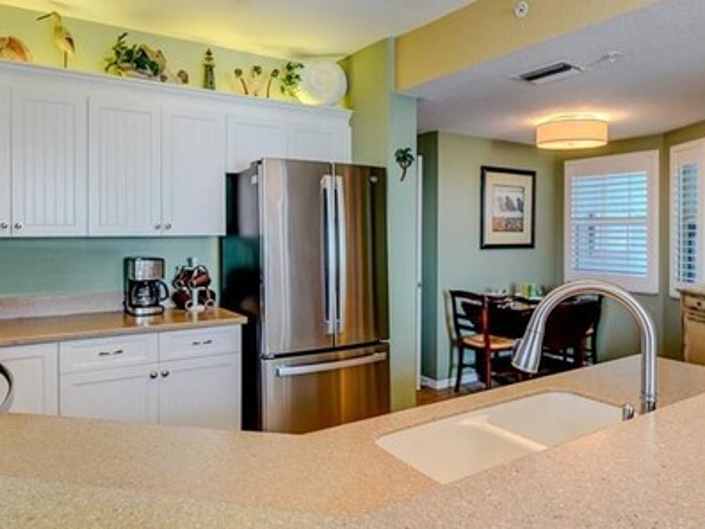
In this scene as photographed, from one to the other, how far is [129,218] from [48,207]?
398mm

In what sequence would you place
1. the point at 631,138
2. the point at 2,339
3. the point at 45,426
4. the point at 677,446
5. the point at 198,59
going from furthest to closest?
the point at 631,138, the point at 198,59, the point at 2,339, the point at 45,426, the point at 677,446

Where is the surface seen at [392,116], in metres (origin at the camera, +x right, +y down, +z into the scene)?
(0.26, -0.98, 3.36)

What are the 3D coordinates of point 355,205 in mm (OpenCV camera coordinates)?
(17, -358, 3104)

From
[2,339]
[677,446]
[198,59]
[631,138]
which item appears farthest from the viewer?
[631,138]

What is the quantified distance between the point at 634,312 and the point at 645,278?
13.2 feet

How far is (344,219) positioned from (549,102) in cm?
169

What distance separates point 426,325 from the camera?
16.2 feet

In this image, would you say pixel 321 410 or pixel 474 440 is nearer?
pixel 474 440

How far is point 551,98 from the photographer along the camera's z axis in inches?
134

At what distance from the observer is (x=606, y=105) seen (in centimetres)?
359

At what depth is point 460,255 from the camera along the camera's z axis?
487cm

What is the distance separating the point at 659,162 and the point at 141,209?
4313 mm

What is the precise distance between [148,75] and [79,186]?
2.54 ft

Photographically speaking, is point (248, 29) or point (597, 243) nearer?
point (248, 29)

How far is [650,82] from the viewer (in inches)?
119

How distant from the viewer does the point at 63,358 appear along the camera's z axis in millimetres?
2520

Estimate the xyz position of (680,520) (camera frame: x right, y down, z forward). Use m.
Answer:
(0.38, 0.30, 0.62)

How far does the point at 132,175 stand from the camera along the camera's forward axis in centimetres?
297

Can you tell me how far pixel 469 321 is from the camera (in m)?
4.62

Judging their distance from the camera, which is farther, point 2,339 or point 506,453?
point 2,339

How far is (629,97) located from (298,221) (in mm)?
2334

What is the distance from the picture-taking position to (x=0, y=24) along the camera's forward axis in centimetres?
282
